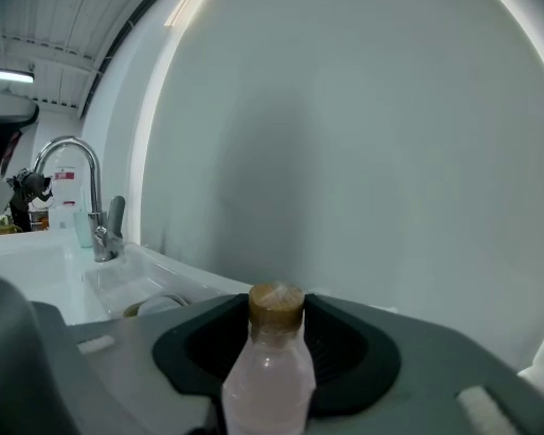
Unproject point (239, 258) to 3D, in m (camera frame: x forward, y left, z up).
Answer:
(0.366, 0.076, -0.097)

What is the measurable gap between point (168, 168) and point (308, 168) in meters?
0.443

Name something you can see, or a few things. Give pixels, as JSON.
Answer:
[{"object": "small clear bottle", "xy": [268, 379]}]

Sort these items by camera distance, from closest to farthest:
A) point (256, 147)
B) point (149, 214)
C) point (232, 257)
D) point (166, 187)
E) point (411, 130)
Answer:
point (411, 130)
point (256, 147)
point (232, 257)
point (166, 187)
point (149, 214)

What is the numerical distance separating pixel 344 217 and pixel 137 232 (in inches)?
28.71

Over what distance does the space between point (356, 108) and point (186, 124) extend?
466 millimetres

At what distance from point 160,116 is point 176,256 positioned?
1.742 ft

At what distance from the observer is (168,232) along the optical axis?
0.466 metres

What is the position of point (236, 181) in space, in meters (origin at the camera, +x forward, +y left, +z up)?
(0.355, 0.081, 0.082)

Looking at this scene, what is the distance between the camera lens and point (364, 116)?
23.9cm

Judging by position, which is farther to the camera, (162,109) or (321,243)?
(162,109)

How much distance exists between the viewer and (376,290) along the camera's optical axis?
0.835ft

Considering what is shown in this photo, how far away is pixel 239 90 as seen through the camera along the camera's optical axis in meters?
0.339

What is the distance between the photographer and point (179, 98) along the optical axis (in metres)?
0.439

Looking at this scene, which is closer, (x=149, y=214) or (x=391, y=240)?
(x=391, y=240)

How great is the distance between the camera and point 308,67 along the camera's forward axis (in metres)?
0.266

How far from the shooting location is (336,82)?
0.817 ft

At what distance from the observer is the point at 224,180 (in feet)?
1.207
